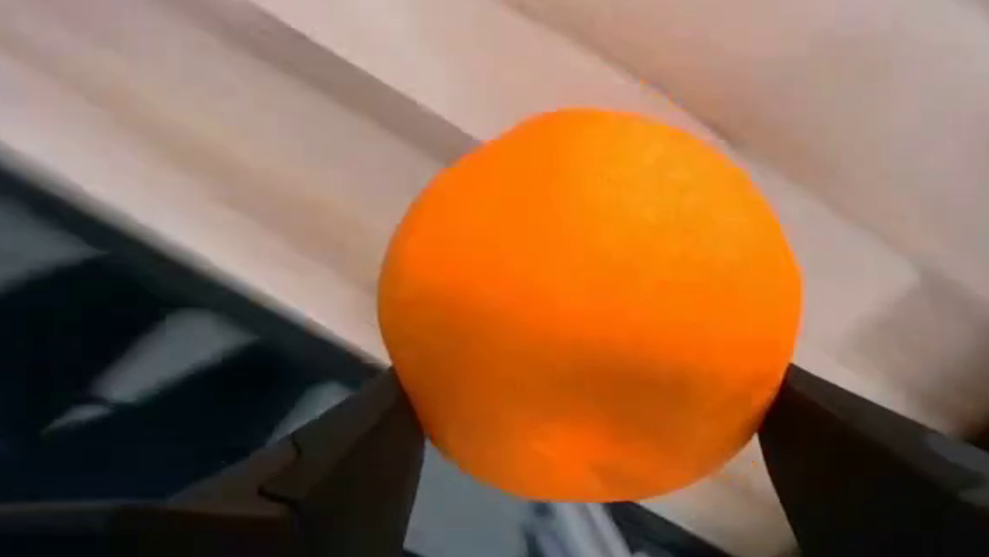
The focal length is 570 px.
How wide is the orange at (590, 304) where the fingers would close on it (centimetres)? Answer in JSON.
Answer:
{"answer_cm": 6.5}
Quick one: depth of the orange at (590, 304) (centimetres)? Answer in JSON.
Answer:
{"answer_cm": 8.2}
